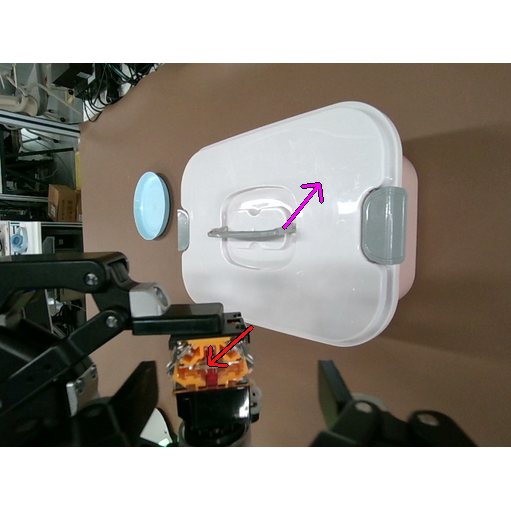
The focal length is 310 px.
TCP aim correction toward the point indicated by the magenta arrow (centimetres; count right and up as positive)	(7, 11)
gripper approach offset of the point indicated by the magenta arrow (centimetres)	16
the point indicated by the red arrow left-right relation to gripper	left
